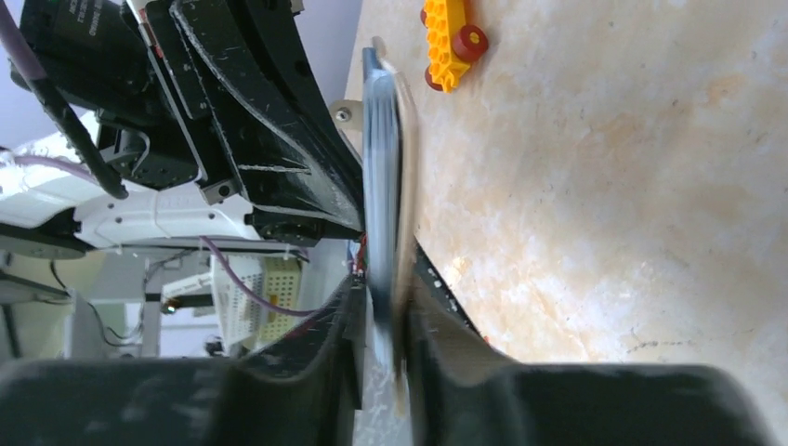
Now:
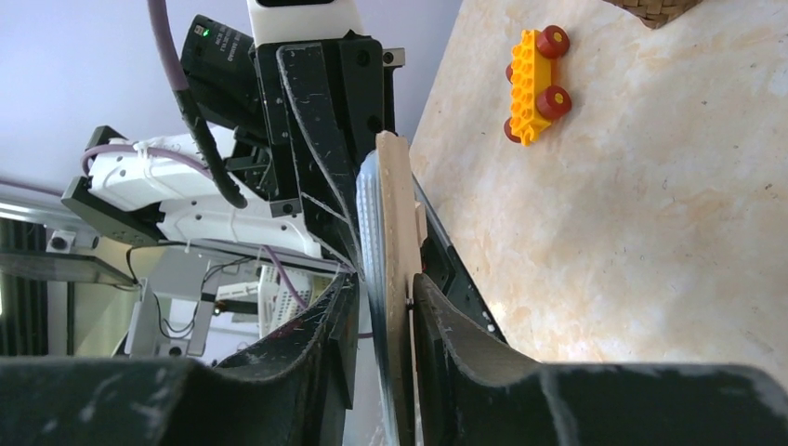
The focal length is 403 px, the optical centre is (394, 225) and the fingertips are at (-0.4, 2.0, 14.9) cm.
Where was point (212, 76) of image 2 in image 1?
[69, 53]
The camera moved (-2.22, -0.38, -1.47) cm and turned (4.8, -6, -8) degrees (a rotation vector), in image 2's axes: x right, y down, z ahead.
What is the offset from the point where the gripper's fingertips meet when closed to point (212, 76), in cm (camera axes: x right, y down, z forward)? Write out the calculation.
In image 1: (69, 53)
Lens distortion: small
Corrected for the turn = (69, 53) rotated by (-4.8, 6, 8) degrees = (164, 66)
Shift in x = 164 - 212 = -48 px
Pixels from centre = 164 - 394 = -230 px
Depth = (focal length * move right - pixels from centre * move ahead) / shift = (403 * (-2.22) - (-230) * (-1.47)) / (-48) = (-894.66 - 338.1) / (-48) = -1232.76 / (-48) = 25.7 cm
Right of the camera ~ -11.7 cm
Down from the camera ~ -9.6 cm
From the fingertips = (right, down, depth) - fingertips = (-11.7, -9.6, 25.7) - (-0.4, 2.0, 14.9) = (-11.3, -11.6, 10.8) cm
Between the fingers? no
